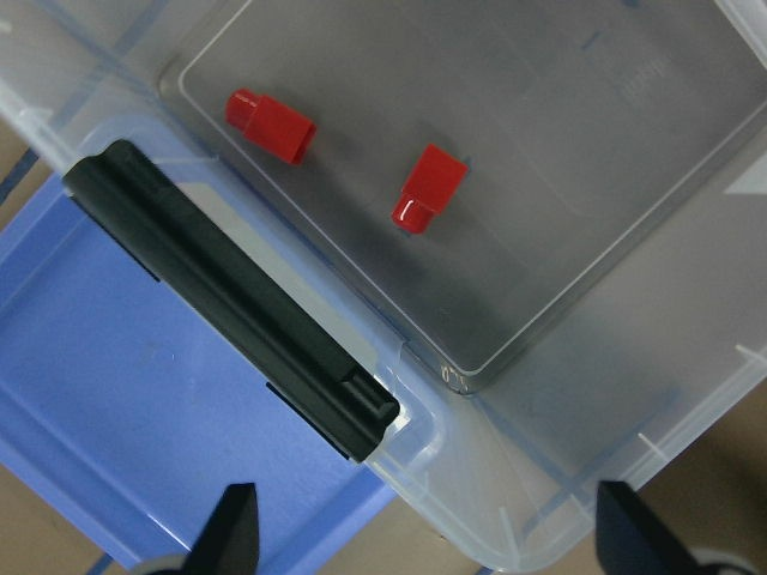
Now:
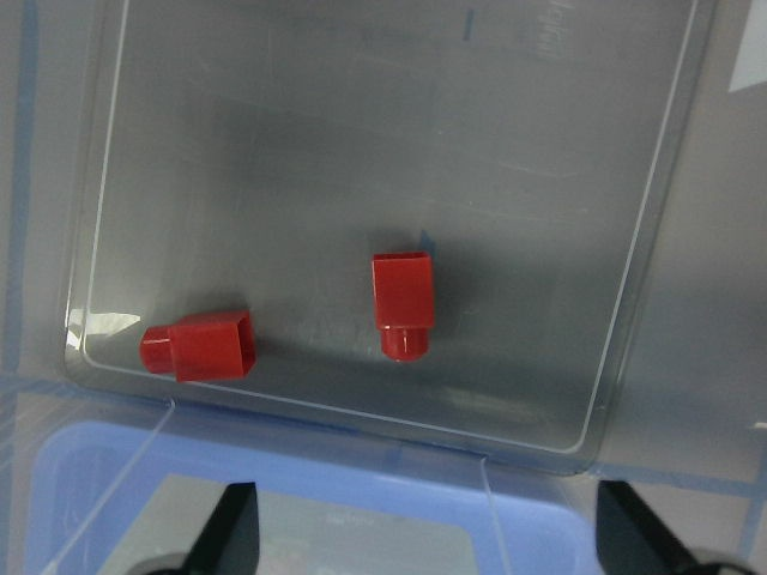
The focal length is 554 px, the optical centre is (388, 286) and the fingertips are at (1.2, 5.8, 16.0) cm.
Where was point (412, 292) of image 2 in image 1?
[440, 182]
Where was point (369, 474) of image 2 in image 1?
[329, 290]
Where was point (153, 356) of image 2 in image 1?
[236, 109]
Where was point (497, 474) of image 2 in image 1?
[408, 358]
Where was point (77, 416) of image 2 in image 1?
[148, 114]
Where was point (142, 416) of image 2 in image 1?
[194, 147]
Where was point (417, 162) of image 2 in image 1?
[497, 107]
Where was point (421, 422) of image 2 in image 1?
[380, 287]
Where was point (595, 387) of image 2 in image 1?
[511, 340]
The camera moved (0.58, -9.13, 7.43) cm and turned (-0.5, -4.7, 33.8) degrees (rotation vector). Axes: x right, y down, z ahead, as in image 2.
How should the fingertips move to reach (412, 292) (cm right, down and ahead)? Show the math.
Same point in image 1: (440, 182)
Lens distortion: small
Without the rotation = (440, 182) rotated by (0.5, 4.7, -33.8) degrees = (415, 152)
Shift in y = 152 - 292 = -140 px
Pixels from centre = 152 - 286 = -134 px
Depth = (focal length * move down - pixels from centre * move ahead) / shift = (554 * (-9.13) - (-134) * 7.43) / (-140) = (-5058.02 - (-995.62)) / (-140) = -4062.4 / (-140) = 29.0 cm
Right of the camera = (x - centre x) * depth / focal length = (412 - 388) * 29.0 / 554 = 1.3 cm
Down from the camera = (y - centre y) * depth / focal length = (292 - 286) * 29.0 / 554 = 0.3 cm
From the fingertips = (right, down, depth) - fingertips = (1.3, 0.3, 29.0) - (1.2, 5.8, 16.0) = (0.1, -5.5, 13.0) cm
Would closing now pinch that exact spot? no
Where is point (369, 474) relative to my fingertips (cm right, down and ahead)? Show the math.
Same point in image 1: (329, 290)
Lens distortion: small
Without the rotation = (329, 290) rotated by (0.5, 4.7, -33.8) degrees = (383, 304)
Shift in y = 304 - 474 = -170 px
Pixels from centre = 304 - 286 = 18 px
Depth = (focal length * move down - pixels from centre * move ahead) / shift = (554 * (-9.13) - 18 * 7.43) / (-170) = (-5058.02 - 133.74) / (-170) = -5191.76 / (-170) = 30.5 cm
Right of the camera = (x - centre x) * depth / focal length = (369 - 388) * 30.5 / 554 = -1.0 cm
Down from the camera = (y - centre y) * depth / focal length = (474 - 286) * 30.5 / 554 = 10.4 cm
From the fingertips = (right, down, depth) - fingertips = (-1.0, 10.4, 30.5) - (1.2, 5.8, 16.0) = (-2.2, 4.6, 14.5) cm
Would closing now pinch that exact spot? no
